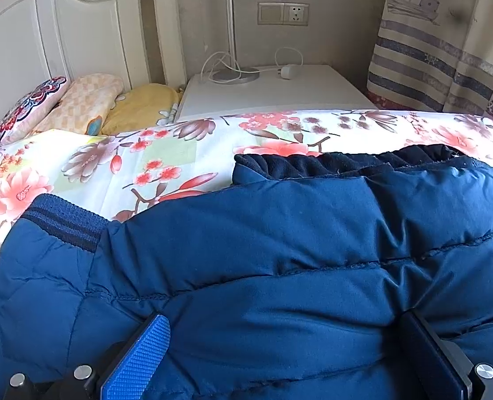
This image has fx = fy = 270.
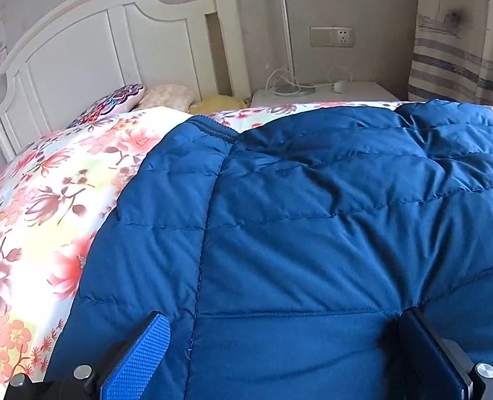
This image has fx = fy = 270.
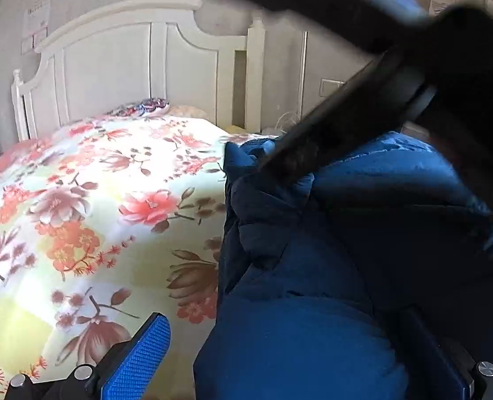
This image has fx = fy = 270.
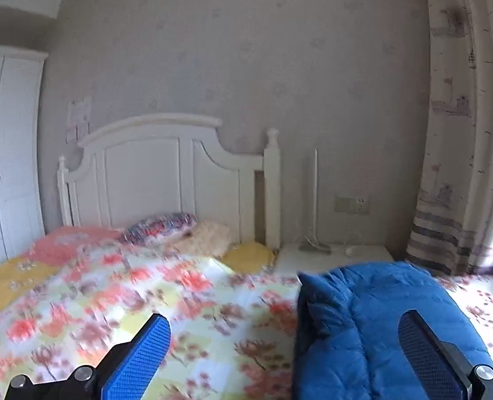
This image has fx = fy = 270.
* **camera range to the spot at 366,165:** 120.1 centimetres
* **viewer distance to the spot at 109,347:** 34.7 centimetres
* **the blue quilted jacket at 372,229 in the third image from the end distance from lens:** 12.0 centimetres
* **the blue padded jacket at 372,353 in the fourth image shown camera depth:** 22.1 centimetres
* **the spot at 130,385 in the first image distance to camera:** 6.9 centimetres
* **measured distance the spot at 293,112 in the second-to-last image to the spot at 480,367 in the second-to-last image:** 124.3 centimetres
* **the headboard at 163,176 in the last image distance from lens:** 142.5 centimetres
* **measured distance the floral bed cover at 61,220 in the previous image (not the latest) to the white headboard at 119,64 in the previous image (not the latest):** 119.2 centimetres
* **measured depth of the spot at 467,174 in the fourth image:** 74.3 centimetres
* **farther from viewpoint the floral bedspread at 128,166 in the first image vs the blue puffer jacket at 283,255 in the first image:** The floral bedspread
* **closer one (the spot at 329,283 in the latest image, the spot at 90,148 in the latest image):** The spot at 329,283 in the latest image
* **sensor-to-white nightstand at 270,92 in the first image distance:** 72.7 centimetres
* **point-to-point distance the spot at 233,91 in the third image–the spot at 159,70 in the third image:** 36.6 centimetres
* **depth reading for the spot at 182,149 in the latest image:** 137.7 centimetres
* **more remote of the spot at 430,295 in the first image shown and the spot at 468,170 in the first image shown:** The spot at 468,170 in the first image shown
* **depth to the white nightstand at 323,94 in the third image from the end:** 89.4 centimetres
